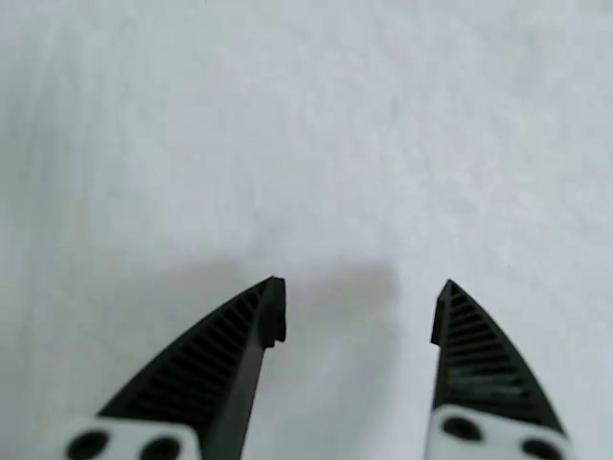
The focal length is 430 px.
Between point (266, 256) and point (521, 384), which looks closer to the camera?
point (521, 384)

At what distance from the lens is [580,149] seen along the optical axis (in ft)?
0.498

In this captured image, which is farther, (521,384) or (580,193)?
(580,193)

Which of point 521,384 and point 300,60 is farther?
point 300,60

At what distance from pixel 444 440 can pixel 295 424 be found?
8.2cm

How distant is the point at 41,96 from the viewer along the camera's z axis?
0.157 m

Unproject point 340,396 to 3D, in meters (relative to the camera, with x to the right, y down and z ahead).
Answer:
(0.013, 0.057, 0.144)

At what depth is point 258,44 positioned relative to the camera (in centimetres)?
15.7

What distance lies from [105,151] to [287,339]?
92mm

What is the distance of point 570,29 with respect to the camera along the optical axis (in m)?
0.155

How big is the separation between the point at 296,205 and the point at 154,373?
76 mm

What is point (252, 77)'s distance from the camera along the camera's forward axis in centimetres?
15.6

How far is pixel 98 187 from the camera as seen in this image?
6.03 inches

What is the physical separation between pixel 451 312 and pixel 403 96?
80 mm

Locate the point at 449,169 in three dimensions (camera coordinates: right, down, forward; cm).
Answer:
(5.2, -1.9, 15.1)

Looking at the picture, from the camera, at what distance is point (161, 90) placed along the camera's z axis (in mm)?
156

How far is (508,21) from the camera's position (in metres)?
0.155

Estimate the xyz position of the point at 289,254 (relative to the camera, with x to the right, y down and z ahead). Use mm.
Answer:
(-3, 10, 149)

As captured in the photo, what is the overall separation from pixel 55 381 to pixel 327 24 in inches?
6.12

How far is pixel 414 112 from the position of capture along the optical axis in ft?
0.503

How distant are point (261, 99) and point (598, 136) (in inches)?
4.67
